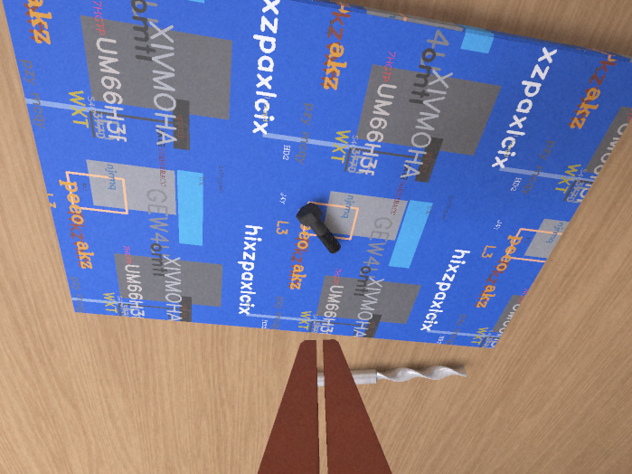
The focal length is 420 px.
Find the depth of the surface at 181,211.
A. 376 mm
B. 261 mm
C. 542 mm
D. 181 mm
=> D
Please estimate how far the book near 290,123 lies from the surface at 181,211.
A. 62 mm
B. 34 mm
=> A
Camera distance of the book near 290,123?
A. 57 mm
B. 34 mm
C. 161 mm
D. 96 mm
=> C
What's the depth of the bolt near 317,224 in this frame?
A. 507 mm
B. 301 mm
C. 179 mm
D. 106 mm
=> C
Estimate the camera's range to the surface at 605,120.
A. 164 mm
B. 298 mm
C. 542 mm
=> A
